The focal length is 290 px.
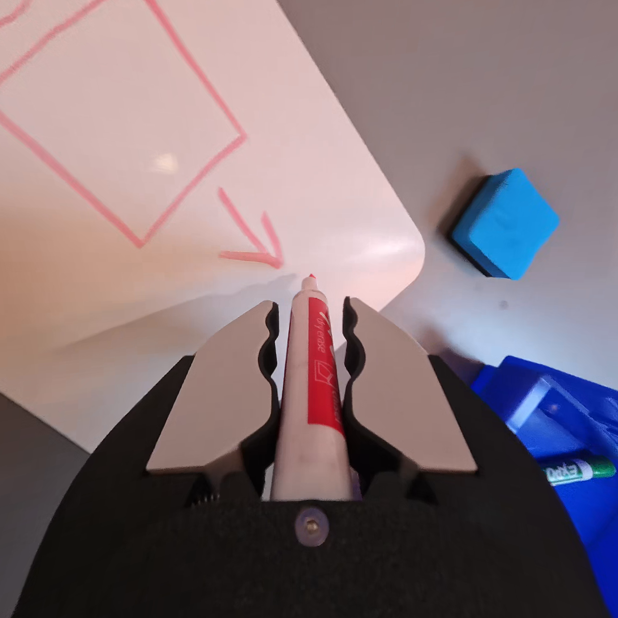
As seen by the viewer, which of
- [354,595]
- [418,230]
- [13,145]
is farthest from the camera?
[418,230]

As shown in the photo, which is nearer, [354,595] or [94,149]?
[354,595]

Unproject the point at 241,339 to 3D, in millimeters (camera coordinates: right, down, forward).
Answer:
(-23, 11, 101)

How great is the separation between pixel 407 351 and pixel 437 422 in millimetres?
28

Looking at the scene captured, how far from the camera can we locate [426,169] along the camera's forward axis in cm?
18.0

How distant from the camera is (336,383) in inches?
3.45

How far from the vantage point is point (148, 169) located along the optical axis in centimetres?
14.7

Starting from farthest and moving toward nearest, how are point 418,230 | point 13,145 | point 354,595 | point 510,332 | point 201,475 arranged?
1. point 510,332
2. point 418,230
3. point 13,145
4. point 201,475
5. point 354,595

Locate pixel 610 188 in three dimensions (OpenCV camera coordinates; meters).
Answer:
(0.218, -0.086, 0.213)

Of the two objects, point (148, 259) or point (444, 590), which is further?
point (148, 259)

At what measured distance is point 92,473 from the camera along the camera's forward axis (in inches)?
2.36

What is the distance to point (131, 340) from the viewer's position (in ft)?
0.520

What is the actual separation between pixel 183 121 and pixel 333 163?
0.256ft

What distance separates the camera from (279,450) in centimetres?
6.8

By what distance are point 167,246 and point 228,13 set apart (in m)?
0.113

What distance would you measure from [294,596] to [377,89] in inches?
8.18

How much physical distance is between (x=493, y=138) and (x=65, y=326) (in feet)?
0.882

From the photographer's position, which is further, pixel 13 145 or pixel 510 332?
pixel 510 332

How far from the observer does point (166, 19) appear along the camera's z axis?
0.457 ft

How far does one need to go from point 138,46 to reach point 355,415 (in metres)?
0.182

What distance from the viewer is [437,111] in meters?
0.175

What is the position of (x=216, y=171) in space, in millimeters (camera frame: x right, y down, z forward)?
(-48, -70, 154)

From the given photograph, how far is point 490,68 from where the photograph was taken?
0.582 ft
